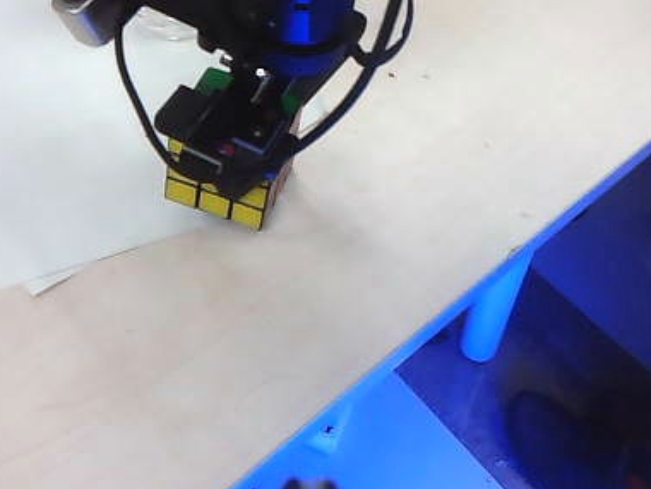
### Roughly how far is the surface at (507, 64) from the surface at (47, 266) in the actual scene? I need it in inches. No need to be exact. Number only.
13

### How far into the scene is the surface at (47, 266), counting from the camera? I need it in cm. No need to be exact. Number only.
45

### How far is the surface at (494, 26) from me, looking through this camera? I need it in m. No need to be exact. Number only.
0.55

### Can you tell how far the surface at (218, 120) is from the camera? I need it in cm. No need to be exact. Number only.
35

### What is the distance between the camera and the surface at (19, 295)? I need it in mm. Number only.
437

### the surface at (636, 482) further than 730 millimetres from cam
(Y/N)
Y

